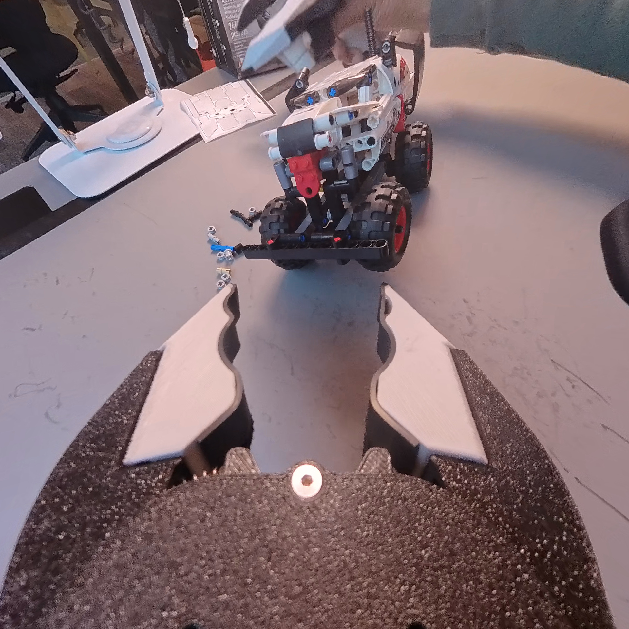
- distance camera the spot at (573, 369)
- 0.170 m.
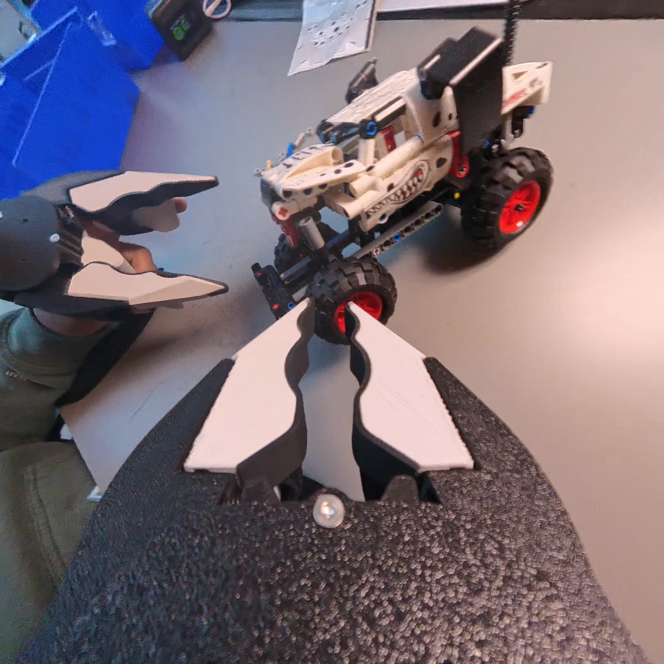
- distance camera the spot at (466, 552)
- 0.047 m.
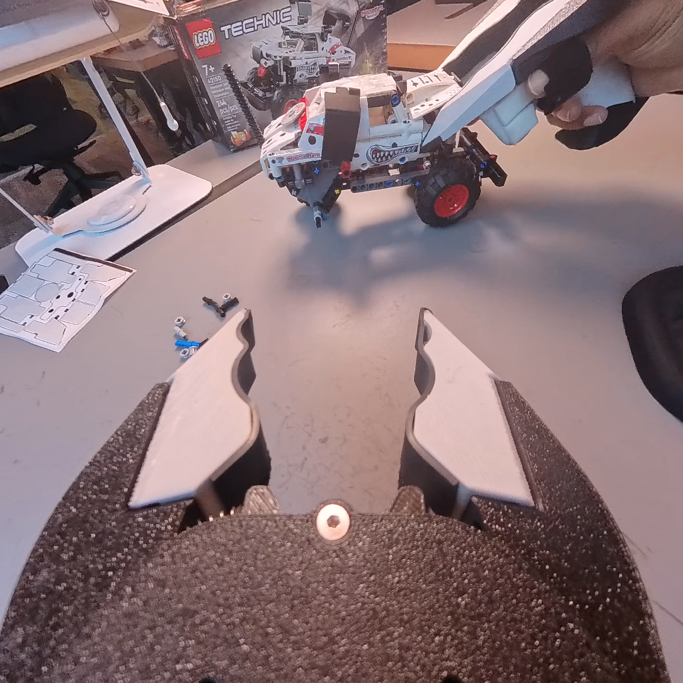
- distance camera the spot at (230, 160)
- 0.426 m.
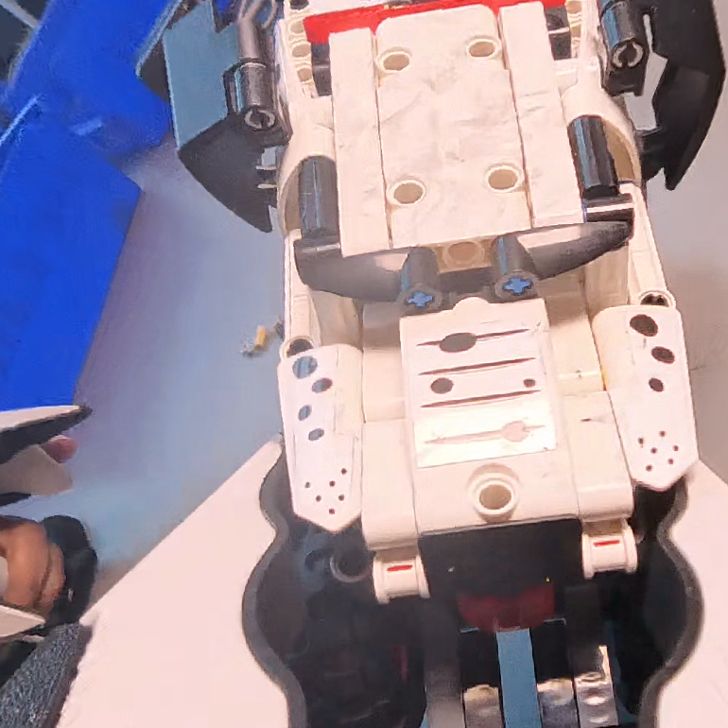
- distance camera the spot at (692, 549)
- 0.094 m.
